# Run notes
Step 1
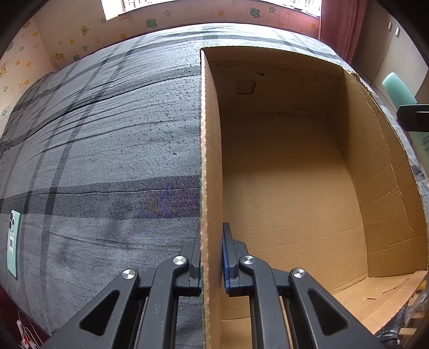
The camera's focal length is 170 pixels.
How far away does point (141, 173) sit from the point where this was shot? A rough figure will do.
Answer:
around 0.21 metres
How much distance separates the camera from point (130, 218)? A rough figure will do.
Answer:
around 0.18 metres
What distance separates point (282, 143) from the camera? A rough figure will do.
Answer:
around 0.22 metres
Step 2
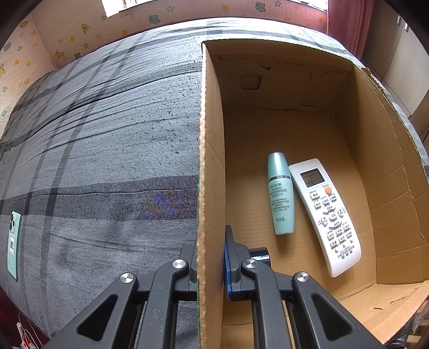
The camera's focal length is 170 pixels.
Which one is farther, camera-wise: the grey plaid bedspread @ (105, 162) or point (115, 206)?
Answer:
the grey plaid bedspread @ (105, 162)
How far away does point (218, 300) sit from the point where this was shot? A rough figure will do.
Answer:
around 0.07 metres
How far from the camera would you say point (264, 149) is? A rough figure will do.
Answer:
around 0.21 metres
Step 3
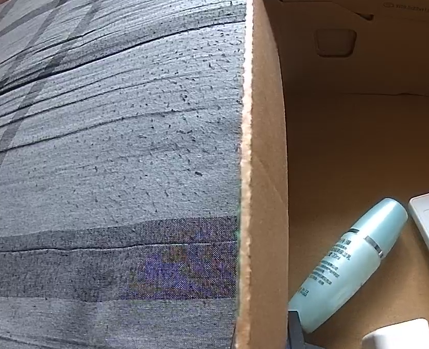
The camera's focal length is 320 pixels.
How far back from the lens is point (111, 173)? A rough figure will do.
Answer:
around 0.25 metres
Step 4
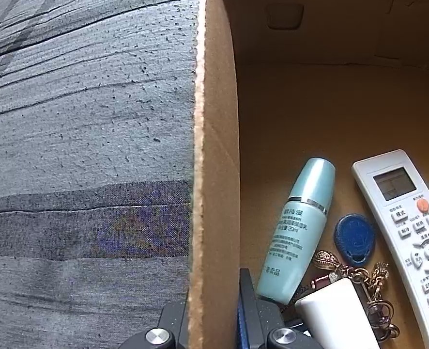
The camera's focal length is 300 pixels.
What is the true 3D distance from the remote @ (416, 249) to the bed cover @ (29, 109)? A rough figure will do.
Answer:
around 0.35 metres
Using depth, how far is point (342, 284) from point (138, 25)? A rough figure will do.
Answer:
around 0.32 metres
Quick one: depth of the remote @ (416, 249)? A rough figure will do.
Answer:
around 0.14 metres
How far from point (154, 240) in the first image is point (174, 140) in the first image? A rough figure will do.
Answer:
around 0.14 metres
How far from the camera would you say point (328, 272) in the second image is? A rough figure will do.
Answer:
around 0.13 metres
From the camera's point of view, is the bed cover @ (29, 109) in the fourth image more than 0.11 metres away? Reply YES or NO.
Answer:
YES
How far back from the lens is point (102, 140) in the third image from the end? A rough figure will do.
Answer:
around 0.25 metres
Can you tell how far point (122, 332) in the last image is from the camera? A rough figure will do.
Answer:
around 0.16 metres
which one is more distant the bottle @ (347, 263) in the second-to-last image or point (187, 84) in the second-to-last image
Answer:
point (187, 84) in the second-to-last image
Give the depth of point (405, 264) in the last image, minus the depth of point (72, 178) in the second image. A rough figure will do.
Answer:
-0.08 metres
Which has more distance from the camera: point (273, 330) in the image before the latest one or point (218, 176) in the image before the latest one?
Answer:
point (218, 176) in the image before the latest one
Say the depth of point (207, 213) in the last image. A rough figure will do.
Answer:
around 0.08 metres
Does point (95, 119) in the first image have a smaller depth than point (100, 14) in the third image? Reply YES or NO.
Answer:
YES
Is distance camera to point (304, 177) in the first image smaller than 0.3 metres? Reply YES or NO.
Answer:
YES
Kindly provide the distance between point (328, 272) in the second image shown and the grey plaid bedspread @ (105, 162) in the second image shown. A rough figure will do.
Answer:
around 0.34 metres
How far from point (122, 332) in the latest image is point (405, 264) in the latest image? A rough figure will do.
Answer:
around 0.17 metres
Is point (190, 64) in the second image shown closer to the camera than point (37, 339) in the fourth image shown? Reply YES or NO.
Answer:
NO
